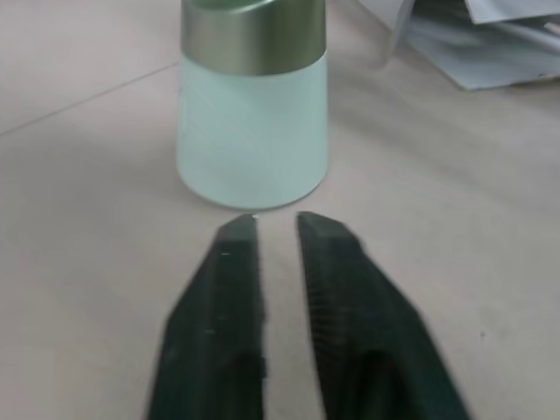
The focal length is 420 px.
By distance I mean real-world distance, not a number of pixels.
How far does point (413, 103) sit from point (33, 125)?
247mm

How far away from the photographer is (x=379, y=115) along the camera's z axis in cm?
27.5

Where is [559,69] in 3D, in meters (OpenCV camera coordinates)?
(0.220, -0.111, 0.337)

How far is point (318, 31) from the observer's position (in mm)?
178

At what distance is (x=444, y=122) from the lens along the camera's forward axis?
275 millimetres

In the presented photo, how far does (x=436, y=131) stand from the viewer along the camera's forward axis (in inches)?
10.45

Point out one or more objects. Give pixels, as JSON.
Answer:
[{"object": "metallic band", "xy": [253, 40]}]

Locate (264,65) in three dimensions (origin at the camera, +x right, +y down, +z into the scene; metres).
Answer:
(-0.006, -0.059, 0.169)

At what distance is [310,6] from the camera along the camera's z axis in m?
0.17

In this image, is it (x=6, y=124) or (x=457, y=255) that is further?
(x=6, y=124)

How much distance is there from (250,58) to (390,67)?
19.1 centimetres

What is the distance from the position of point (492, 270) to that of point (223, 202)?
0.411 ft

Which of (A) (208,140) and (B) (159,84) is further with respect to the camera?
(B) (159,84)

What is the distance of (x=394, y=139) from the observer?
0.841ft

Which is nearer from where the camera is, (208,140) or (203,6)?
(203,6)

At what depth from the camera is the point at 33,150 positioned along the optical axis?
23.1 cm

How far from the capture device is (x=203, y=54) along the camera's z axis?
0.562 ft

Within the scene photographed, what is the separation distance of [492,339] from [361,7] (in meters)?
0.34
